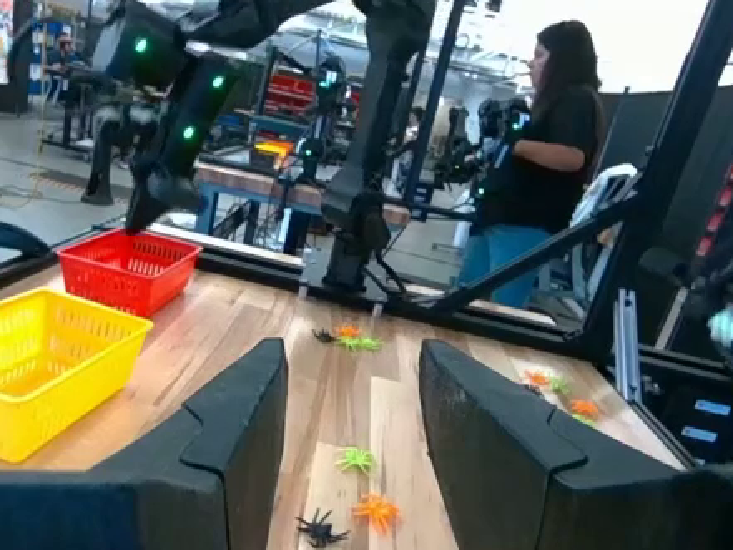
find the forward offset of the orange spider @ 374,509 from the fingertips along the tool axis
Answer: 200 mm.
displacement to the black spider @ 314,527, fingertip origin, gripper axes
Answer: It's 7 mm to the left, 217 mm down and 174 mm forward.
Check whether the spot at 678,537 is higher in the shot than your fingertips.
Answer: No.
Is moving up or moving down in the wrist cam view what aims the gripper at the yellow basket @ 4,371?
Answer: Down, in its own frame.
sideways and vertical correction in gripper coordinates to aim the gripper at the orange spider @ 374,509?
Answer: The sideways and vertical offset from the gripper's axis to the orange spider @ 374,509 is 35 mm to the right and 227 mm down.
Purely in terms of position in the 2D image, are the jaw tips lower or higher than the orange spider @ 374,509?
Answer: The jaw tips are higher in the 2D image.
